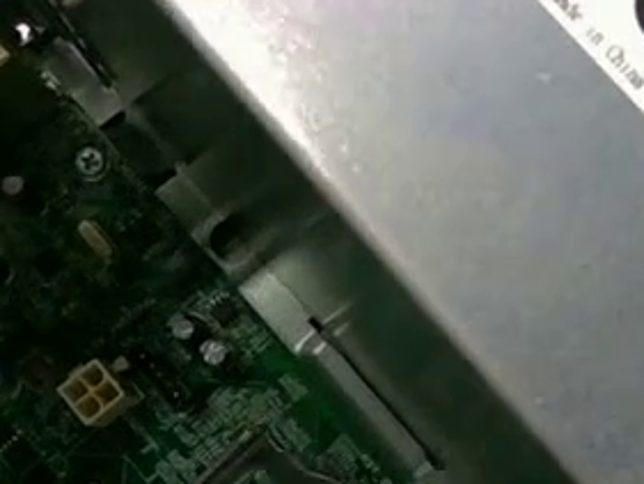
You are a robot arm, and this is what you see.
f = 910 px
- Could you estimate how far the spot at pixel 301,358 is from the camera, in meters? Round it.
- Approx. 0.20 m.
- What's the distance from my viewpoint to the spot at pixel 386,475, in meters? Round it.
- Approx. 0.19 m.
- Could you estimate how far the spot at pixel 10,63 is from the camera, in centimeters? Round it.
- Approx. 19 cm.
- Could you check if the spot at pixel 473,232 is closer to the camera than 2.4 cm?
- No.
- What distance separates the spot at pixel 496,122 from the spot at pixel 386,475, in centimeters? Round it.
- Approx. 14 cm.
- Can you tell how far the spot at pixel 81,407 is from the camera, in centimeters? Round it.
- Approx. 18 cm.
